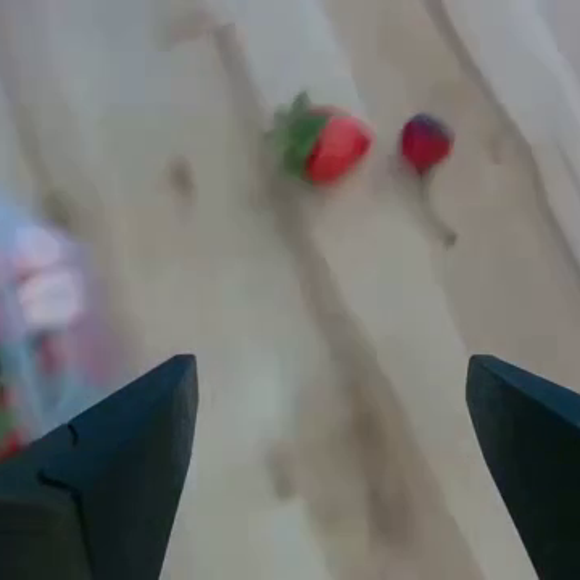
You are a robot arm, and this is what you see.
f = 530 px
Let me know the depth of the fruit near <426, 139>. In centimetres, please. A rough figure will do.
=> 22 centimetres
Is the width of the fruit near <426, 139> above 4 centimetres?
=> No
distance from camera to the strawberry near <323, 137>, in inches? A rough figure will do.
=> 8 inches
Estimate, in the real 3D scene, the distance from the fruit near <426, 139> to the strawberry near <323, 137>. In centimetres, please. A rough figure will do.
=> 4 centimetres
